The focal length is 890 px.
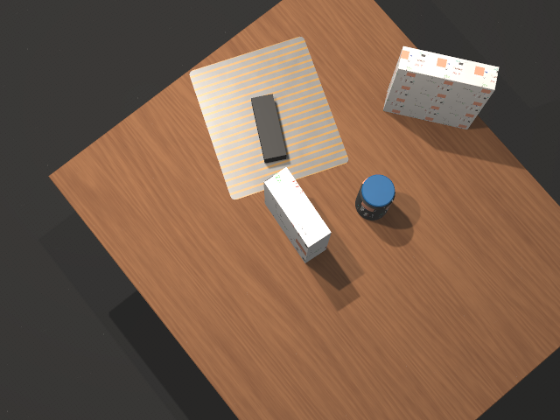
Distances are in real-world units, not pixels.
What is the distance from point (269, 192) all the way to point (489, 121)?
124.7 cm

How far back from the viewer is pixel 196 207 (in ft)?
6.970

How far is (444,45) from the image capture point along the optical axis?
2.972 metres

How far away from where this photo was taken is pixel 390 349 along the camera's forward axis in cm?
205.5

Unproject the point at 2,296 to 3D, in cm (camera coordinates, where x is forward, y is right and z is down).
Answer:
(278.7, -87.1, 27.0)

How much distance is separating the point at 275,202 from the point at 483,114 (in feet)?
4.024

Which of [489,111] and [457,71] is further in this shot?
[489,111]

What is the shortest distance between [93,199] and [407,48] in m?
0.818

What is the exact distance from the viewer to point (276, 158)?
6.991 feet

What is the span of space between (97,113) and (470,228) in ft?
4.494

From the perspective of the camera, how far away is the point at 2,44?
2.966m

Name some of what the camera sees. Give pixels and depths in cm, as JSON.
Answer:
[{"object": "jar", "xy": [374, 197], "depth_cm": 198.1}]

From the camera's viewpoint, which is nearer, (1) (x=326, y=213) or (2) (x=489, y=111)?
(1) (x=326, y=213)

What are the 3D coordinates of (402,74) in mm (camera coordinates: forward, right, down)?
(1930, 267, -293)

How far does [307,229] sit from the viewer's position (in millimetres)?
1892

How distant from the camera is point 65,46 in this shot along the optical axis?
2.965 m

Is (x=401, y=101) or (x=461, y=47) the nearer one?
(x=401, y=101)

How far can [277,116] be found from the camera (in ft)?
7.002
